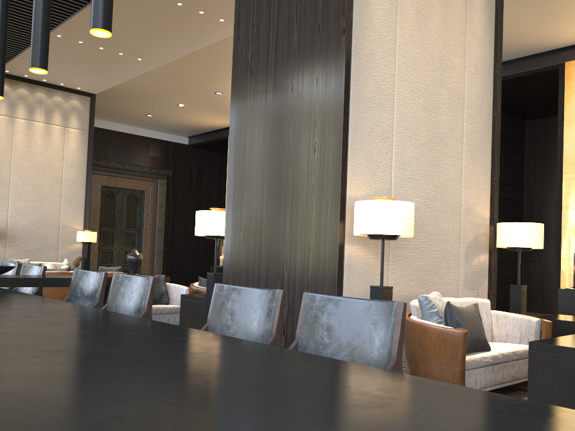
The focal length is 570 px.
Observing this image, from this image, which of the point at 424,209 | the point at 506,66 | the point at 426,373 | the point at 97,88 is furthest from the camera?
the point at 97,88

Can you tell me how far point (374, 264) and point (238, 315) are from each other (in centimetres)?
176

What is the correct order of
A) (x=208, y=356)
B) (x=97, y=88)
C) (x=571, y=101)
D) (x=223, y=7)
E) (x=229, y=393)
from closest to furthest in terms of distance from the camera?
(x=229, y=393) < (x=208, y=356) < (x=223, y=7) < (x=571, y=101) < (x=97, y=88)

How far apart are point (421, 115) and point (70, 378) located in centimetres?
377

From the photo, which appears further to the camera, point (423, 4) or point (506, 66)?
point (506, 66)

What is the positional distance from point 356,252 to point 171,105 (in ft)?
34.1

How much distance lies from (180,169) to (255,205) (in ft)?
41.9

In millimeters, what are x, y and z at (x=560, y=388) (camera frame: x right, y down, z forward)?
(1512, 960, 3093)

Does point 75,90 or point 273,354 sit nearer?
point 273,354

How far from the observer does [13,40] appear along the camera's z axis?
8.38 m

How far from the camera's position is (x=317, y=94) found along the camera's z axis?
395cm

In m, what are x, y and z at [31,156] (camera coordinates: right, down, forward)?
(-4.92, -1.13, 11.05)

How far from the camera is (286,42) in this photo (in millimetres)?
4243

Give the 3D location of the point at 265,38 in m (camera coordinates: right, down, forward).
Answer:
(-0.17, -1.36, 4.44)

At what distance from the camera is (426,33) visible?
447cm

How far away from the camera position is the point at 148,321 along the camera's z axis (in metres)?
2.05

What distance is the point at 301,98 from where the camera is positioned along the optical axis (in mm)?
4071

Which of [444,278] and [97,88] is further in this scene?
[97,88]

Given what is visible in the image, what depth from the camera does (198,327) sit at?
574cm

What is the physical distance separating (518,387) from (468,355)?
39.1 inches

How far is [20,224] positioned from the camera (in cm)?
1087

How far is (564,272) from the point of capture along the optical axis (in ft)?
28.4

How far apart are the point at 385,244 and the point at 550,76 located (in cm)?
696
